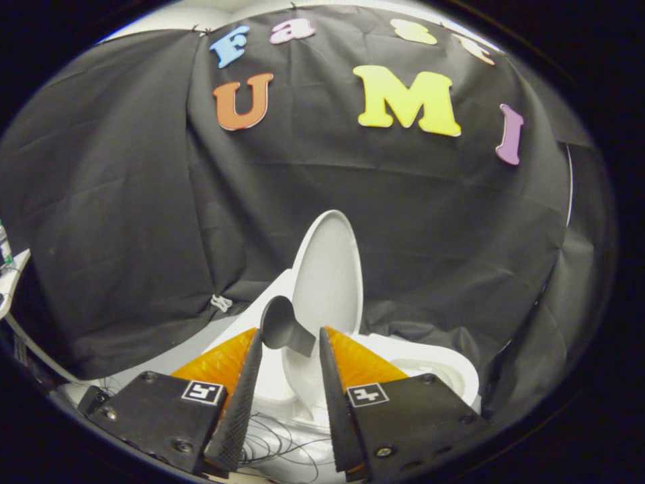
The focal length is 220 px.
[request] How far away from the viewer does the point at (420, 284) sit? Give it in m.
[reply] About 1.006 m from the camera.
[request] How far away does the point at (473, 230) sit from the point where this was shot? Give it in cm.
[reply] Maybe 78.3 cm.
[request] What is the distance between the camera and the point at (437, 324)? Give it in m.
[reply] The depth is 1.051 m.
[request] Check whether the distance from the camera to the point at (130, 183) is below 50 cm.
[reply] No.
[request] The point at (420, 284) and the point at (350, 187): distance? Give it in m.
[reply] Around 0.647 m.
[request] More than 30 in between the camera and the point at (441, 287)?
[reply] Yes.
